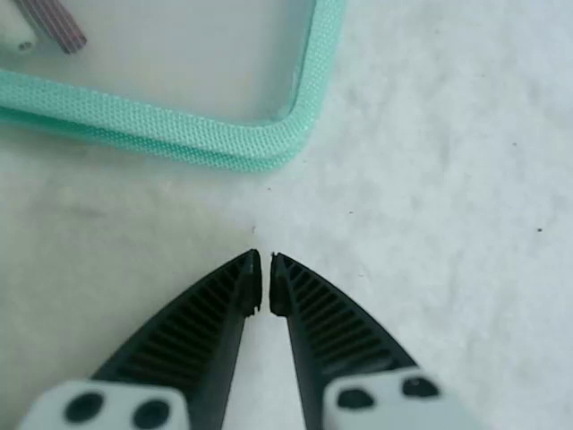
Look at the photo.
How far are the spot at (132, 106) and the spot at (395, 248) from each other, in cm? 12 centimeters.
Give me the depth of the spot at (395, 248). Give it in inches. 7 inches.
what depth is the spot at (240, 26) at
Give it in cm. 17 centimeters.
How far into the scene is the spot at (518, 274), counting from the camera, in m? 0.19 meters.
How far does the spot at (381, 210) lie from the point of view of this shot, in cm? 18 centimeters.
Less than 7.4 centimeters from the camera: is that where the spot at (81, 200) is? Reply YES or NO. NO.
